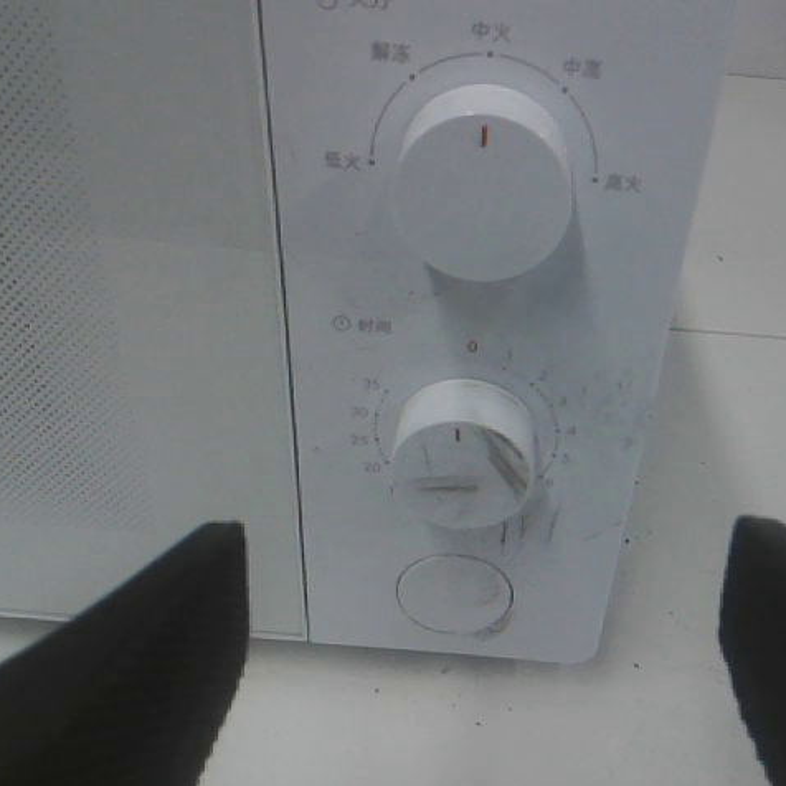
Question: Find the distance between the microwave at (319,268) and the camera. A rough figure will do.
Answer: 19 cm

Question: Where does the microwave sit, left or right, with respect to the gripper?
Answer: left

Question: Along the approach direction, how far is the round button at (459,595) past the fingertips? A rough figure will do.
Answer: 11 cm

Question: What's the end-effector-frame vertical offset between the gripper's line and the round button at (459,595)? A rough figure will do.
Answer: down by 8 cm

